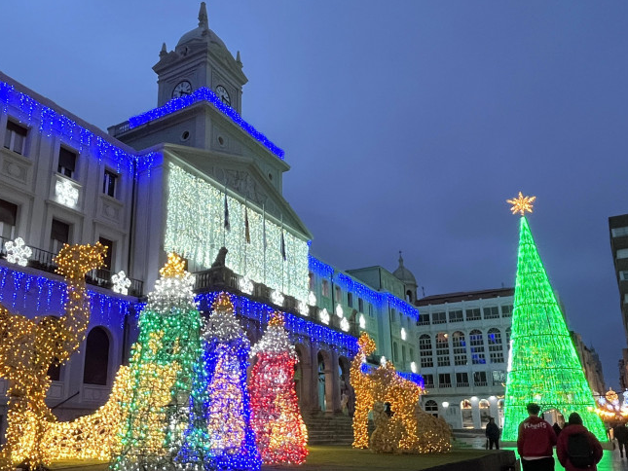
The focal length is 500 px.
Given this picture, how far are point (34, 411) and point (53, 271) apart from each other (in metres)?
12.1

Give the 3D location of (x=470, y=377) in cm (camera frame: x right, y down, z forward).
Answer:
(1817, 1675, 5974)

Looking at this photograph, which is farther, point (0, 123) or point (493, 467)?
point (0, 123)

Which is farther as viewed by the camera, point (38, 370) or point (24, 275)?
point (24, 275)

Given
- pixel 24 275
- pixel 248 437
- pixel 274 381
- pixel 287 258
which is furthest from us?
pixel 287 258

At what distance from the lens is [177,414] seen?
23.0 feet

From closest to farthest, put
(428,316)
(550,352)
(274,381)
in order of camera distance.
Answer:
(274,381)
(550,352)
(428,316)

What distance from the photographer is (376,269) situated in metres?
49.3

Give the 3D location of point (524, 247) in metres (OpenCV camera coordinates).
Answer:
(9.52, 0.65, 24.20)

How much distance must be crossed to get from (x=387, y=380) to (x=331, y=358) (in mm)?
17130

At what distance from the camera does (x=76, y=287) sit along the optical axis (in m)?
8.13

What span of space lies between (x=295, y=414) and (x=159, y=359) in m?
4.30

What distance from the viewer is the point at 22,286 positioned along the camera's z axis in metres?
16.9

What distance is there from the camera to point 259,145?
33337 mm

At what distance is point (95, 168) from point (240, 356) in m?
16.3

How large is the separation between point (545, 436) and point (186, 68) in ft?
102

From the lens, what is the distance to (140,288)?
71.3ft

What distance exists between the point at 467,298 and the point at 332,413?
51079 mm

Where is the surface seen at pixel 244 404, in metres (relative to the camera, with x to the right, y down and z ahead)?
(-1.28, 3.14, 8.90)

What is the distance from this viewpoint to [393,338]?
48379 mm

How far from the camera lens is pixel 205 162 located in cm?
2653

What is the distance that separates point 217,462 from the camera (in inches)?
329

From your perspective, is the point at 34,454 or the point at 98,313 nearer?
the point at 34,454
